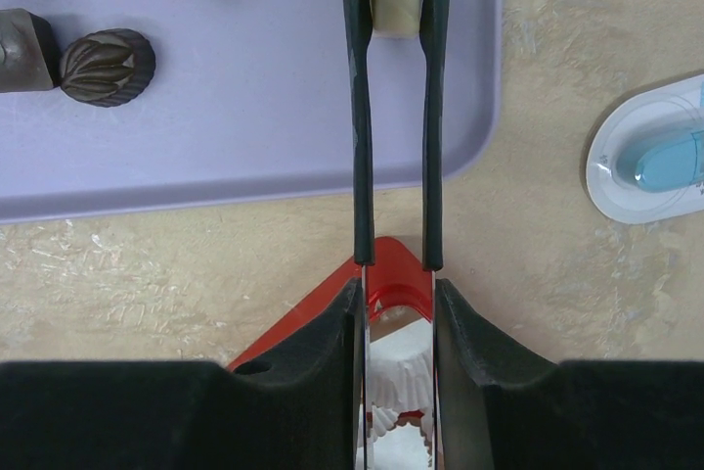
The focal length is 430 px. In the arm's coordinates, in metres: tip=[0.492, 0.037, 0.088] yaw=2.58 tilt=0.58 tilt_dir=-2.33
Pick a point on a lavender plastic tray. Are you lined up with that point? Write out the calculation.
Lavender plastic tray: at (231, 134)
Where the gripper would land: (383, 226)
Offset right in the picture ≈ -0.068 m
Offset up in the picture ≈ 0.047 m
Picture right, in the arm's axes = (cos(yaw), sin(yaw)) = (cos(2.58), sin(2.58)) = (-0.846, 0.533)
Picture up, in the arm's axes = (-sin(yaw), cos(yaw)) = (-0.533, -0.846)
Move = offset right × picture right + offset up × picture up = -0.068 × (-0.846, 0.533) + 0.047 × (-0.533, -0.846) = (0.032, -0.076) m
Target = tip + move = (0.492, 0.037) + (0.032, -0.076) = (0.524, -0.039) m
Distance to move = √(0.032² + (-0.076)²) = 0.082 m
Lined up (within 0.02 m)? 0.082 ≥ 0.02, so no
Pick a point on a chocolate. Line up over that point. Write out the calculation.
Chocolate: at (108, 63)
Where the gripper would land: (383, 226)
Offset right in the picture ≈ -0.105 m
Offset up in the picture ≈ 0.075 m
Picture right, in the arm's axes = (cos(yaw), sin(yaw)) = (cos(2.58), sin(2.58)) = (-0.846, 0.533)
Picture up, in the arm's axes = (-sin(yaw), cos(yaw)) = (-0.533, -0.846)
Move = offset right × picture right + offset up × picture up = -0.105 × (-0.846, 0.533) + 0.075 × (-0.533, -0.846) = (0.049, -0.119) m
Target = tip + move = (0.492, 0.037) + (0.049, -0.119) = (0.541, -0.082) m
Distance to move = √(0.049² + (-0.119)²) = 0.129 m
Lined up before the move (within 0.02 m)? 0.129 ≥ 0.02, so no
